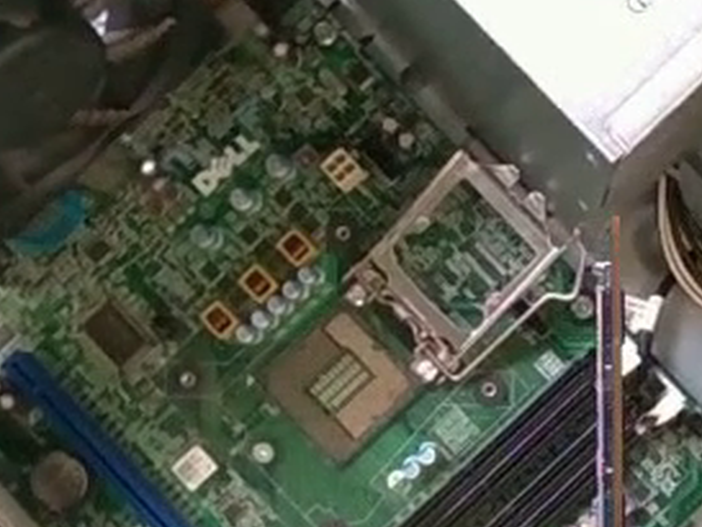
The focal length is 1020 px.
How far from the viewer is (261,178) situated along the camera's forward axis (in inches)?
14.70

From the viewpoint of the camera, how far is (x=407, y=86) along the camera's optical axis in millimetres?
371

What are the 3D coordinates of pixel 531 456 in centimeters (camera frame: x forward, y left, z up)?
(33.9, -6.1, -6.6)

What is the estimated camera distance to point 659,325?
34.9cm

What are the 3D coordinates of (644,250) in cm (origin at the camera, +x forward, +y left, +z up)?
(35.2, -10.3, 0.5)

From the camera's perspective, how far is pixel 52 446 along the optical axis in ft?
1.24

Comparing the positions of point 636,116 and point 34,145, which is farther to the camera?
point 34,145

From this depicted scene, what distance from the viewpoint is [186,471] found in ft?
1.21

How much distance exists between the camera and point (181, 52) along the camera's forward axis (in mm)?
321

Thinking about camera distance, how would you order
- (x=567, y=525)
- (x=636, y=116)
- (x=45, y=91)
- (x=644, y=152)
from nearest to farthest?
(x=636, y=116)
(x=644, y=152)
(x=45, y=91)
(x=567, y=525)

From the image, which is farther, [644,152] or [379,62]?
[379,62]

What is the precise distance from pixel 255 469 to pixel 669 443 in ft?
0.48

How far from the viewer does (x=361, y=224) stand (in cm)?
36.4

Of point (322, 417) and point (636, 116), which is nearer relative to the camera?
point (636, 116)

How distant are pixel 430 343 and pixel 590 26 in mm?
160

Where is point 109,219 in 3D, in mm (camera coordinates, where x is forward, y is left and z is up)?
(383, 83, 14)

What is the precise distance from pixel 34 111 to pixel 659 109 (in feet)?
0.56

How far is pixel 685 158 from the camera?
352mm

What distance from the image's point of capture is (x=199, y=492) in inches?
14.46

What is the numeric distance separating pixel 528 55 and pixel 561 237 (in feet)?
0.42

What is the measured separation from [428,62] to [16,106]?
4.83 inches

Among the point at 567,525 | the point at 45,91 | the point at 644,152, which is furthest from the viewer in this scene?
the point at 567,525

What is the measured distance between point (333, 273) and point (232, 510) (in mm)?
91
